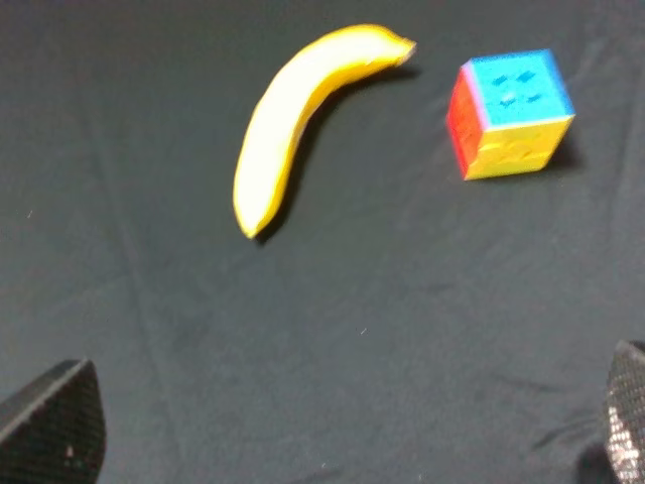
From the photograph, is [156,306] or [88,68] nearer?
[156,306]

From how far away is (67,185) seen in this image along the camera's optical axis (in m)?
0.41

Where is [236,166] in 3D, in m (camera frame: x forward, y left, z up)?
(0.425, 0.064, 0.055)

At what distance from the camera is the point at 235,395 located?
0.35 m

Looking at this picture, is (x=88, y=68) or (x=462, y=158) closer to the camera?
(x=462, y=158)

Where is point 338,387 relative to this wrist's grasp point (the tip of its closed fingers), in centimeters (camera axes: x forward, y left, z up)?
(23.1, -0.2, -5.2)

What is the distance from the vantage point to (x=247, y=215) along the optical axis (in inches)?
15.26

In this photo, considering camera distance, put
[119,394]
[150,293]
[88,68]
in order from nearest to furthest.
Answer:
[119,394], [150,293], [88,68]

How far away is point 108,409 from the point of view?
345 mm

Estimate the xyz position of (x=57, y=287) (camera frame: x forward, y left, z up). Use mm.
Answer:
(379, 166, -26)

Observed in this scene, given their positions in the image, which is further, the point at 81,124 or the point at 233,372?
the point at 81,124

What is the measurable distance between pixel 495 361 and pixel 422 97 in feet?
0.67

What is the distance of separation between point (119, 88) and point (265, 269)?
185 mm

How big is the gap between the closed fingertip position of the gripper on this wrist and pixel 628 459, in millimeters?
54

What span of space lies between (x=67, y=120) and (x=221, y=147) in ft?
0.37

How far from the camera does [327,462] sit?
336 millimetres

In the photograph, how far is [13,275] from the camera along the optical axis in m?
0.38

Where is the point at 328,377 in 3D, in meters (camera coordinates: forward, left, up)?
(0.358, 0.000, -0.077)

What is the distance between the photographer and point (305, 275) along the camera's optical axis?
1.273 ft

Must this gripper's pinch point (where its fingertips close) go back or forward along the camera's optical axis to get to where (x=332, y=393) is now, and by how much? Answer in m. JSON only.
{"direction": "forward", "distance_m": 0.230}

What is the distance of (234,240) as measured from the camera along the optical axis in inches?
15.68

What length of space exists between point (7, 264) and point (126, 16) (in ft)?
0.73

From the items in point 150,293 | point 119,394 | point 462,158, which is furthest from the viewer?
point 462,158

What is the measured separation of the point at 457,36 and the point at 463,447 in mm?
314

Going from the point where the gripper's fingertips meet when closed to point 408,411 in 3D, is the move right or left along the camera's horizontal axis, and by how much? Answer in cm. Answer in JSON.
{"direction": "right", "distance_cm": 4.3}

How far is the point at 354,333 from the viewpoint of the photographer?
371 mm

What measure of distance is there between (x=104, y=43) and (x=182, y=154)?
123 mm
